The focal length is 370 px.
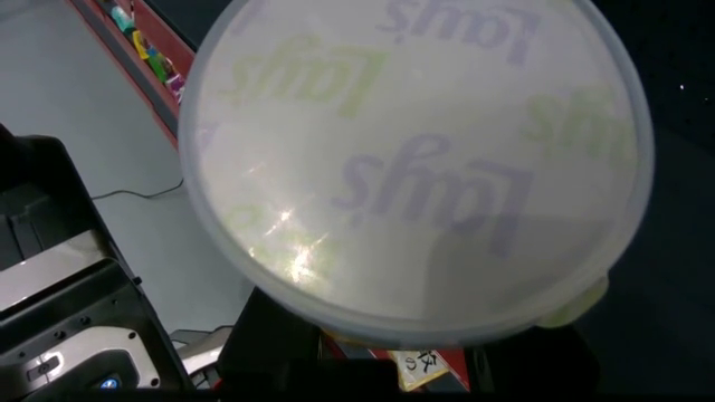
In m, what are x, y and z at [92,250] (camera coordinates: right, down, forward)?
(-0.302, 0.056, 0.421)

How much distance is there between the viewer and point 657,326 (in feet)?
0.834

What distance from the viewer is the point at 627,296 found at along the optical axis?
265 mm

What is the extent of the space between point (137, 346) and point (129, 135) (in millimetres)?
1391

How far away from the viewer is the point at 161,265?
130.6 centimetres

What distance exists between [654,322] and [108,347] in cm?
47.6

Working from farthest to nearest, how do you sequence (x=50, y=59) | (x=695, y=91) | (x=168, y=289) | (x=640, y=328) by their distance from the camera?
(x=50, y=59) > (x=168, y=289) > (x=695, y=91) > (x=640, y=328)

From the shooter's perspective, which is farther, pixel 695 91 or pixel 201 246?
pixel 201 246

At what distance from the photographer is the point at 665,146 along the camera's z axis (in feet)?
1.117

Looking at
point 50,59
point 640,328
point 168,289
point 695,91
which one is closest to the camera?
point 640,328

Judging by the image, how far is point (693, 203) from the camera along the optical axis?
306mm

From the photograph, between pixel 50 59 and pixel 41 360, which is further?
pixel 50 59

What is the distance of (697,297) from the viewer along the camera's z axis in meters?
0.264

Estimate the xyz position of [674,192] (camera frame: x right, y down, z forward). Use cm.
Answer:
(27.5, -0.8, 31.3)

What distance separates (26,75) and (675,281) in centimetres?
225.5

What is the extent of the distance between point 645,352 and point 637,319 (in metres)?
0.021

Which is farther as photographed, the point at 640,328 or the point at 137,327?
the point at 137,327

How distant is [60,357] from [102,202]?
1260 mm

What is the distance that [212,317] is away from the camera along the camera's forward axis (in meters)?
1.208

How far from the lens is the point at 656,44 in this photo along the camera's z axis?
330 millimetres

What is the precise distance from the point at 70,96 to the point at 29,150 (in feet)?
4.657

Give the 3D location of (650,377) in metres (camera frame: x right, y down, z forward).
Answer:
(0.193, 0.115, 0.238)

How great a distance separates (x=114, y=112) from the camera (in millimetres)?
1540
